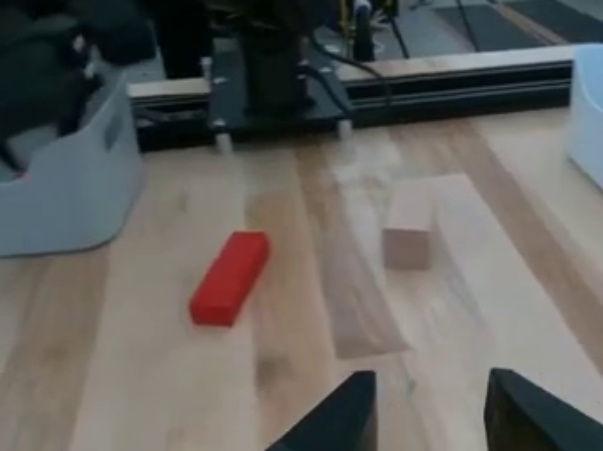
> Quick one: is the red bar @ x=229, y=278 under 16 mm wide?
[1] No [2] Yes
1
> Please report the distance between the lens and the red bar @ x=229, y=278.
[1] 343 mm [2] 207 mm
1
